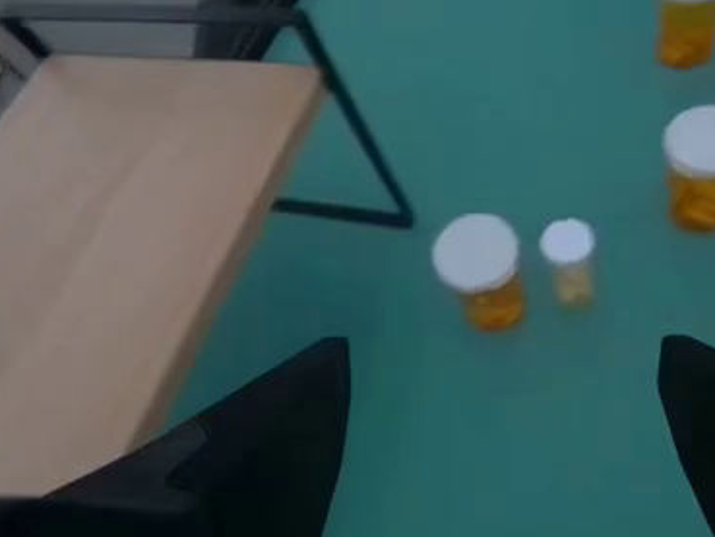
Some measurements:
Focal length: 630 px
Is distance camera to the spot at pixel (493, 361) smaller than 0.2 metres? Reply YES or NO. NO
If you stretched a string from the spot at pixel (493, 361) straight to the spot at pixel (549, 16), how long would it be? Measure in m. Leave out the unit. 0.291
Depth to the spot at pixel (549, 16), please. Measure in m. Leave out the unit. 0.479
Range to the spot at pixel (483, 198)? Measure in m. Leave out the unit. 0.416
Estimate the distance from the camera to the spot at pixel (671, 92). Measure in m. Leave out the unit. 0.403
How far away does the spot at pixel (111, 231) sit from the point where this was shot? Measure in m. Leave out the unit. 0.305
Find the distance between the spot at pixel (55, 64) and the camera. Measure in m. Leave out the unit. 0.395
Depth reading at the spot at pixel (279, 171)? Measure in m. Leave out the unit. 0.294
